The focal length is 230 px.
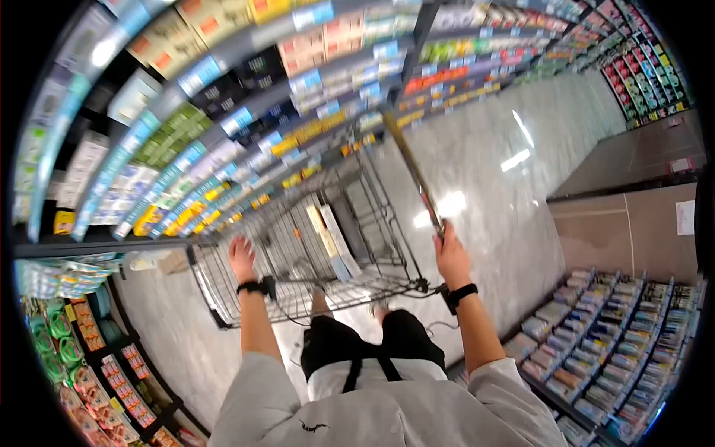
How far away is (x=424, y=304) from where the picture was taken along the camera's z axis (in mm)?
1419

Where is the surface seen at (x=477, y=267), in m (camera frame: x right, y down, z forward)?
(0.847, 0.332, 1.521)

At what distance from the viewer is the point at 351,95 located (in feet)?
2.360

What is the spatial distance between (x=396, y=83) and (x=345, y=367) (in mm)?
986

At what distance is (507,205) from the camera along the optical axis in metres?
1.542

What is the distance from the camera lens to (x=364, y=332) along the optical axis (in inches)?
54.17

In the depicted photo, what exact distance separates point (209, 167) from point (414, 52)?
29.23 inches

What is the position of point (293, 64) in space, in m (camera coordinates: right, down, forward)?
(-0.160, -0.363, 0.417)

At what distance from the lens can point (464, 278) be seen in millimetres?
453

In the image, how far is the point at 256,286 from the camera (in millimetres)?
508

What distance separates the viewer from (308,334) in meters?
0.841

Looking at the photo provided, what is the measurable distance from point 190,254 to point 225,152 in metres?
0.401

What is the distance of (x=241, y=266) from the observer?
548mm

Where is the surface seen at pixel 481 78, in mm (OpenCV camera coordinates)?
(755, -923, 1107)

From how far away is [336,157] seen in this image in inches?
49.93

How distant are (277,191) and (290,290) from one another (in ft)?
2.003

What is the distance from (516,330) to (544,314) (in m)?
0.325

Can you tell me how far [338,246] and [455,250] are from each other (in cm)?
46.2
